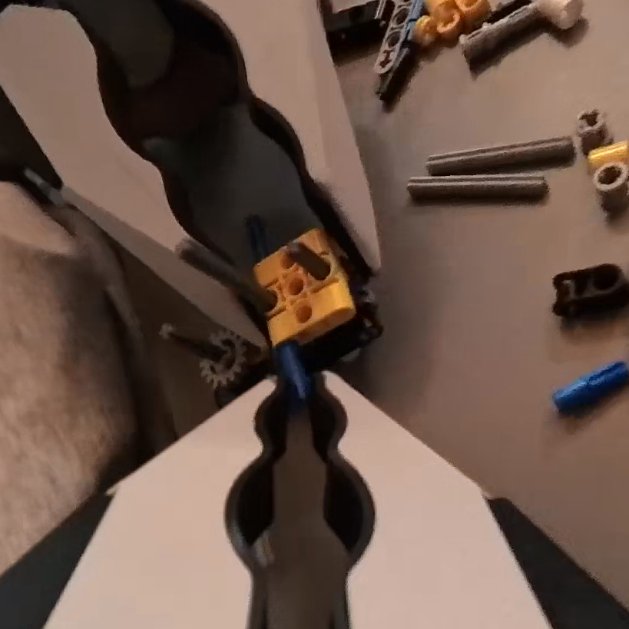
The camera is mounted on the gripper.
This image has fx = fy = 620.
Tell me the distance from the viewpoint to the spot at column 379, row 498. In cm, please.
9.1 cm

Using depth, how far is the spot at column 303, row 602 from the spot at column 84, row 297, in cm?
14.3 cm

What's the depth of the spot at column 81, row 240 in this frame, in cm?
26.4 cm

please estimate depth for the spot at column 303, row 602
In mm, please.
154 mm

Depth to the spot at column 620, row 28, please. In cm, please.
17.4 cm

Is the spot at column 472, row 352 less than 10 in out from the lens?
yes

